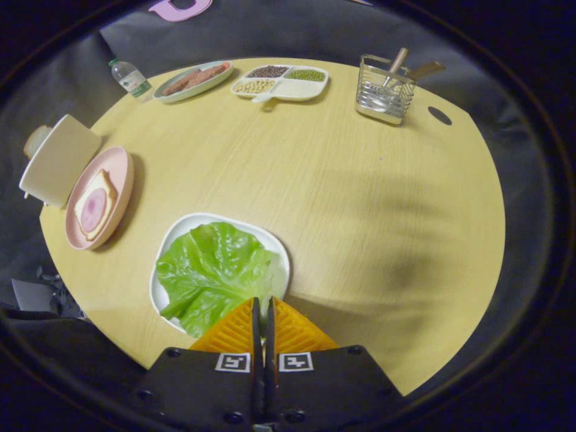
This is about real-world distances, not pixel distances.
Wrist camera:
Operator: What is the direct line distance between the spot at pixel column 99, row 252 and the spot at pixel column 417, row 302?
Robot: I get 43.5 cm.
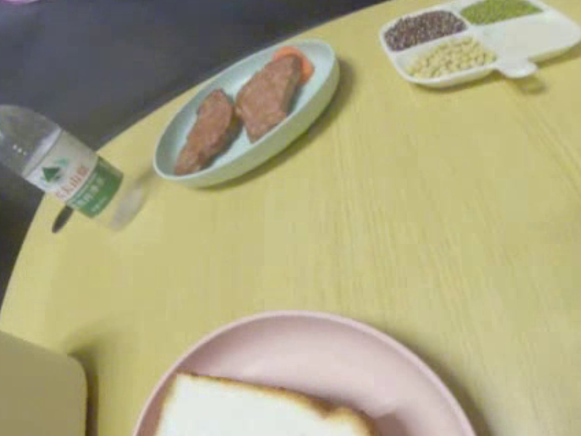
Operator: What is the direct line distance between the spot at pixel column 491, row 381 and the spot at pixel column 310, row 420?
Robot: I get 8.4 cm.
